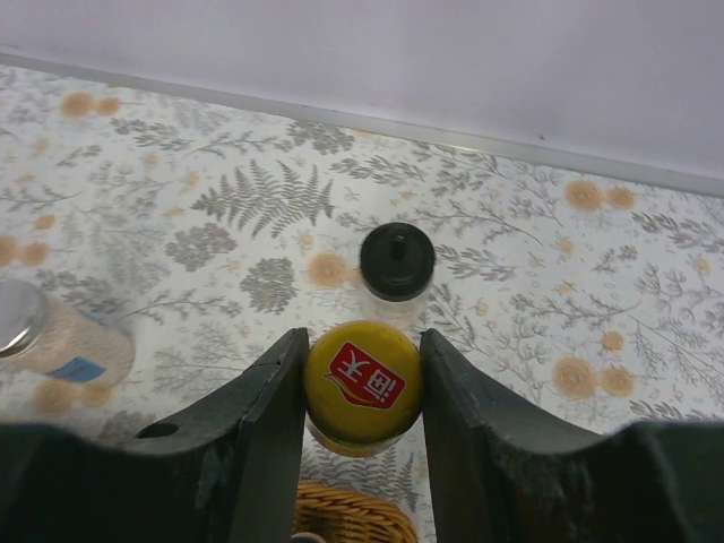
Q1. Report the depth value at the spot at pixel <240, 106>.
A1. roughly 596 millimeters

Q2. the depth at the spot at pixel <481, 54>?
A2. roughly 472 millimeters

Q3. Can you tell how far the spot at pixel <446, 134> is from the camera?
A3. roughly 570 millimeters

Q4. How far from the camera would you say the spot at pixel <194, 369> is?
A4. roughly 474 millimeters

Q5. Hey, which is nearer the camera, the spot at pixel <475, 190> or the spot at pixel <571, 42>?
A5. the spot at pixel <571, 42>

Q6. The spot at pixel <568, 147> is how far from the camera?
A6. roughly 557 millimeters

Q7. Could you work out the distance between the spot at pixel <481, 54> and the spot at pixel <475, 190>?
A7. roughly 139 millimeters

